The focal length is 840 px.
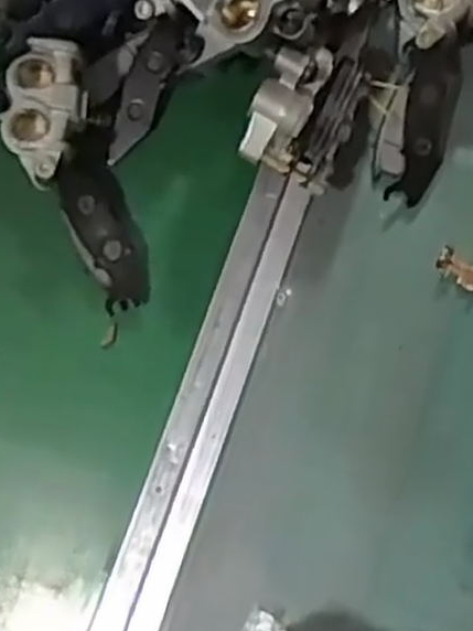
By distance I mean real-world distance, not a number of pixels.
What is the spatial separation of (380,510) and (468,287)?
0.500ft

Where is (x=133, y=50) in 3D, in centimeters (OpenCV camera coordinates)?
(-6.9, -17.9, 56.8)

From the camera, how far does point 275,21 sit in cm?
48.6

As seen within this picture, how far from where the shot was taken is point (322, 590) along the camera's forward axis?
51.4 cm

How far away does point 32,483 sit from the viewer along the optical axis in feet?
1.796

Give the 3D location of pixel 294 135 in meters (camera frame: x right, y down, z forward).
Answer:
(0.037, -0.112, 0.519)

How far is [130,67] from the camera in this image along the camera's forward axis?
0.568m

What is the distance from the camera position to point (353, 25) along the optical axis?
558 millimetres

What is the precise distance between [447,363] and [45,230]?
28.4cm

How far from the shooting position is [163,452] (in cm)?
53.2

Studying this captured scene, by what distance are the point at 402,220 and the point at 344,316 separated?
7.4 centimetres

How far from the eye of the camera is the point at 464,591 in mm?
508

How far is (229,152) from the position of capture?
568 mm

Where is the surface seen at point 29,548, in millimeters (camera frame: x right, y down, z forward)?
(-127, 144, 536)

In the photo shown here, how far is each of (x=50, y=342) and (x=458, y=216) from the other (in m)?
0.281

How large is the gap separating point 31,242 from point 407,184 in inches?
10.07

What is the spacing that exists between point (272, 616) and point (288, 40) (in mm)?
342

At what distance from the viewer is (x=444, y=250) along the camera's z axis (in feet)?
1.753
